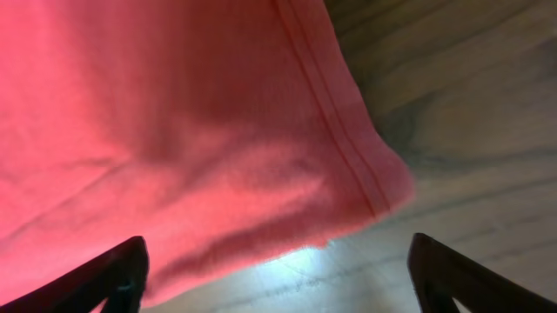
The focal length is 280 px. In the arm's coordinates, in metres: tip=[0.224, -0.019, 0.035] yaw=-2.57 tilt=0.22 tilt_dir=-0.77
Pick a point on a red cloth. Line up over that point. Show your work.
Red cloth: at (190, 139)
Spot straight below the gripper: (281, 204)
Error right in the image ≈ -0.045 m
Error up in the image ≈ 0.032 m
Image right, in the arm's axes = (cos(yaw), sin(yaw)) = (cos(-2.57), sin(-2.57)) = (-0.841, -0.541)
Image up, in the arm's axes = (-sin(yaw), cos(yaw)) = (0.541, -0.841)
Move = error right × image right + error up × image up = -0.045 × (-0.841, -0.541) + 0.032 × (0.541, -0.841) = (0.055, -0.003) m
Goal = tip + move = (0.224, -0.019) + (0.055, -0.003) = (0.279, -0.022) m
Length of the move = √(0.055² + (-0.003)²) = 0.055 m
Lined up already (within 0.02 m)? 0.055 ≥ 0.02, so no
